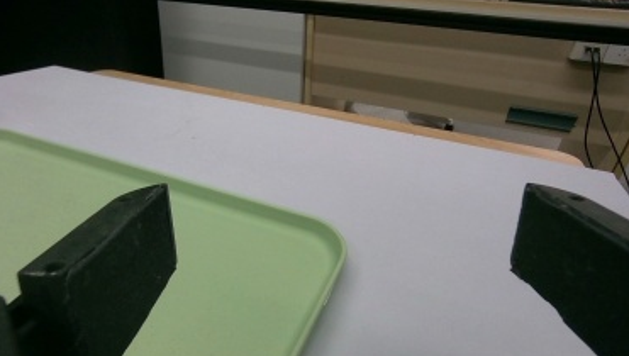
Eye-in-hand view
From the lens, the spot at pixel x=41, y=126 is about 39 cm away.
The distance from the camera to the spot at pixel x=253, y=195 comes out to 29 cm.
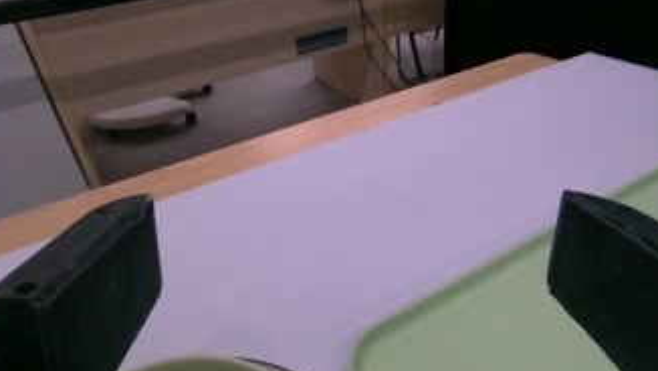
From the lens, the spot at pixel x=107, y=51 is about 118 cm away.
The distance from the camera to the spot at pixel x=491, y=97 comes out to 54 cm.
